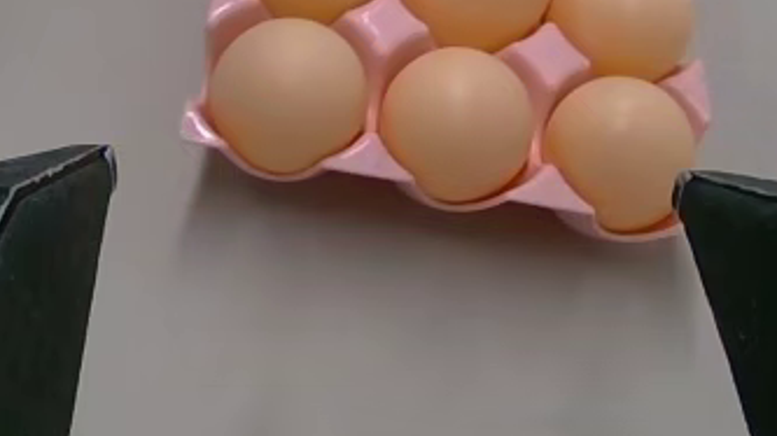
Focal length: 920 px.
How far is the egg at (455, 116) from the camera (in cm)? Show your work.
Real size ≈ 3.7 cm
Edges: (413, 64), (509, 181)
Size in pixels = √((509 - 413)² + (181 - 64)²) = 151 px
Distance = focal length · real size / size in pixels = 920 · 3.7 / 151 = 22.5 cm
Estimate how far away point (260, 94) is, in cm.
21.8
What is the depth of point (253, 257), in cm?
23.2
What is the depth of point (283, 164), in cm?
22.3
